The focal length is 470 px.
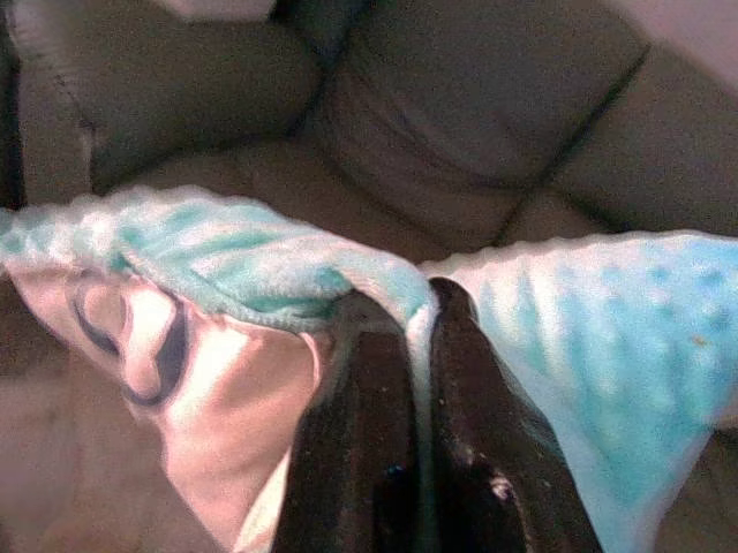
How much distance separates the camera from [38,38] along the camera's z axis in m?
0.604

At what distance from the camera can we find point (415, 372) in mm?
73

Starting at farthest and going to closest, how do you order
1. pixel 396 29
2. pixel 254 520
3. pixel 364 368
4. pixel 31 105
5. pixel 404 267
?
pixel 396 29 > pixel 31 105 > pixel 254 520 > pixel 404 267 > pixel 364 368

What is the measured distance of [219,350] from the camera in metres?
0.114

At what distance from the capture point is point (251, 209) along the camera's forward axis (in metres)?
0.151

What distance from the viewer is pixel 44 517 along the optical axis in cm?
83.9

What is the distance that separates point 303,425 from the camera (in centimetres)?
6.5

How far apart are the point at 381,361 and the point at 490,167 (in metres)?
1.000

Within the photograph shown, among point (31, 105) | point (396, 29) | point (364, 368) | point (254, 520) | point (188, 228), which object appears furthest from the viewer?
point (396, 29)

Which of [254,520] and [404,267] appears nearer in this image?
[404,267]

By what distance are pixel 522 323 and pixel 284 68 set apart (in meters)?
0.998

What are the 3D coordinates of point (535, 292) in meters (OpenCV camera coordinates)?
(0.044, 0.004, 0.125)

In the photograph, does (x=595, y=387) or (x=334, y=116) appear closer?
(x=595, y=387)

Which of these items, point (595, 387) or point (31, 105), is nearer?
point (595, 387)

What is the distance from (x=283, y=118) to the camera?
997 mm

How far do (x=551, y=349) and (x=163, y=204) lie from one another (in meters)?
0.128

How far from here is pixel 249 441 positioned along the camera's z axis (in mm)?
114

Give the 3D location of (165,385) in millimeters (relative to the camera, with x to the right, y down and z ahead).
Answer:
(-56, 30, 128)

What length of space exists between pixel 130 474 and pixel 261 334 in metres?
0.978

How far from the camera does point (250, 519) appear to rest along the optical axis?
11.4 cm

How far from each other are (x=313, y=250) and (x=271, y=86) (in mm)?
934

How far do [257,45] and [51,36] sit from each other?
40.8 centimetres

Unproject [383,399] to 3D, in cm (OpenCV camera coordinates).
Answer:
(0.2, 1.7, 6.4)
